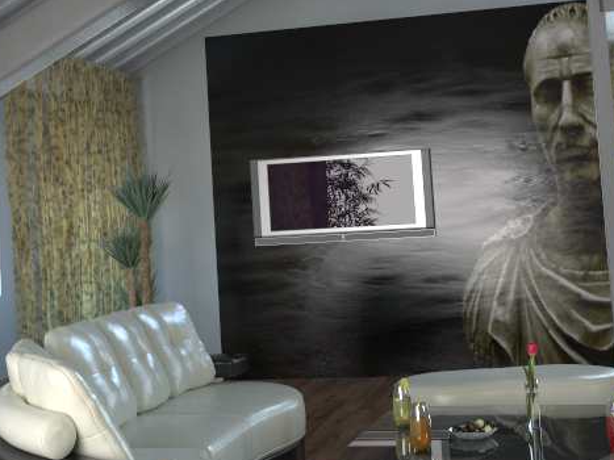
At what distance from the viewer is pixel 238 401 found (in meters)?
5.11

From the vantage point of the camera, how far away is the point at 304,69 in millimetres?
8675

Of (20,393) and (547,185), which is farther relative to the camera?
(547,185)

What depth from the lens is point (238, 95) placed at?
8785 millimetres

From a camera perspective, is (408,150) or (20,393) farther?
(408,150)

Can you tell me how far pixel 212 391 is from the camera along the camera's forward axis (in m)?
5.44

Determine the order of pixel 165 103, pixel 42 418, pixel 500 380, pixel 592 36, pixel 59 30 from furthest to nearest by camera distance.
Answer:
pixel 165 103
pixel 592 36
pixel 59 30
pixel 500 380
pixel 42 418

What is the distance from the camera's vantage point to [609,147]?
8230 mm

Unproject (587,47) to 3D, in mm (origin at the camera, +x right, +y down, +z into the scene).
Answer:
(1977, -1289, 8255)

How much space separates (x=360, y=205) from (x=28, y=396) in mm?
5178

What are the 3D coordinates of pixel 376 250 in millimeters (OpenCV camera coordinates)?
(506, 143, 8593)

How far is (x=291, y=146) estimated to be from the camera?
28.6 ft

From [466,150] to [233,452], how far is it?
4415 millimetres

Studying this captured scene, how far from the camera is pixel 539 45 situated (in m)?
8.32

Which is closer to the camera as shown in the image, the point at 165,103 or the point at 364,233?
the point at 364,233

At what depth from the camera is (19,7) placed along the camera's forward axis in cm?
802

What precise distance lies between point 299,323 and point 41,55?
9.11 feet

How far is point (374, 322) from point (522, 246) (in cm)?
120

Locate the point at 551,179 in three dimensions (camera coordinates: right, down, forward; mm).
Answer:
(1724, -363, 8324)

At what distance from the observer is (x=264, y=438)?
496cm

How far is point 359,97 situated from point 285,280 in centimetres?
146

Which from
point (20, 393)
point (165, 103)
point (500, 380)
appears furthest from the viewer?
point (165, 103)

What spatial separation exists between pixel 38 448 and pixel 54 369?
0.72ft
